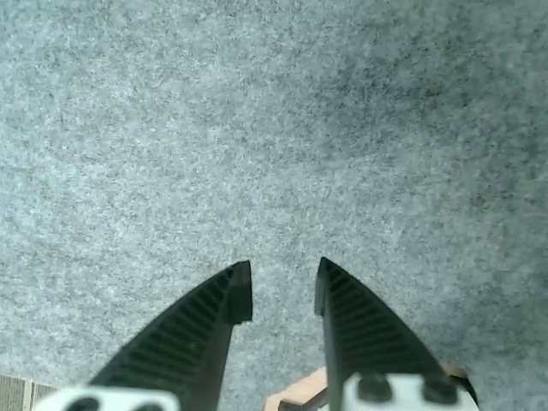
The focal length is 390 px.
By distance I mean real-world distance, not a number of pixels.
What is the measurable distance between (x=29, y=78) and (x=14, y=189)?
0.205 feet

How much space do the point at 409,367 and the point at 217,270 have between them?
15.9 cm

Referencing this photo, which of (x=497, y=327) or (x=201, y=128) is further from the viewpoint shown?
(x=497, y=327)

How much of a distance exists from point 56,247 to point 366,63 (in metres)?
0.200

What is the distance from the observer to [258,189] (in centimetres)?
21.2

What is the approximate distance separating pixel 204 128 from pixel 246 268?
3.93 inches

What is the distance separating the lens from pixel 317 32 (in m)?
0.186

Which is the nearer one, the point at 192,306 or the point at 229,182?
the point at 192,306

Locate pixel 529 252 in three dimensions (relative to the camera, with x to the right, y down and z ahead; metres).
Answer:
(0.145, 0.026, 0.218)

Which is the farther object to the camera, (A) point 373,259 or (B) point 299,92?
(A) point 373,259

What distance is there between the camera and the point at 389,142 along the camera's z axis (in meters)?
0.201

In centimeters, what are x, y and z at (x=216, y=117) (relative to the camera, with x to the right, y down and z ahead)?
(-2.9, -4.6, 20.1)

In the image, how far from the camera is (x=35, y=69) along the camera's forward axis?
0.647 ft

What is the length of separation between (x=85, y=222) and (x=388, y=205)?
0.562 ft

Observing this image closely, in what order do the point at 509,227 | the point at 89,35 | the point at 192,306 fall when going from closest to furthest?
the point at 192,306, the point at 89,35, the point at 509,227

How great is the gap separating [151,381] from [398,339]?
2.21 inches

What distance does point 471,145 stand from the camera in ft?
0.659

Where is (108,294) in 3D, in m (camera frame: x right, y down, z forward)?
(-0.100, 0.054, 0.237)

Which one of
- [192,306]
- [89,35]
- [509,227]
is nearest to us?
[192,306]

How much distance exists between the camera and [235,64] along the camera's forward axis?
0.193 metres

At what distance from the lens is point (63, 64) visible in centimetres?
19.6

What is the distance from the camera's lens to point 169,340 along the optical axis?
9.3 cm

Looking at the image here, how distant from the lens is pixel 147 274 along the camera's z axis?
0.231 metres
